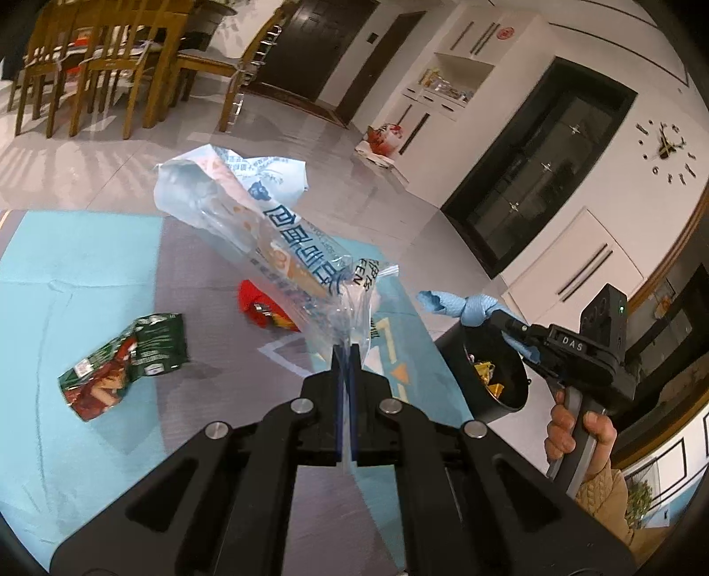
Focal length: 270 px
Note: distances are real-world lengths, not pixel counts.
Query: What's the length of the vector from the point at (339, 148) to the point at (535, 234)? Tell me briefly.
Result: Straight line: 5.7 ft.
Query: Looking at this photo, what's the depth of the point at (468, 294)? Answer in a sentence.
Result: The point at (468, 294) sits about 4.8 ft away.
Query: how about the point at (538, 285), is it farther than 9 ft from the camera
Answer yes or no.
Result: no
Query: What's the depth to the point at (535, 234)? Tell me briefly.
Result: 5.2 ft.
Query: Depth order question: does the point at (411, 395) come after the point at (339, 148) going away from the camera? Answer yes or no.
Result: no
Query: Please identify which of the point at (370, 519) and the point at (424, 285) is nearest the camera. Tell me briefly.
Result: Looks like the point at (370, 519).
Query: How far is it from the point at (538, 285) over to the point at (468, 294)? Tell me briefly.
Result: ~2.0 ft
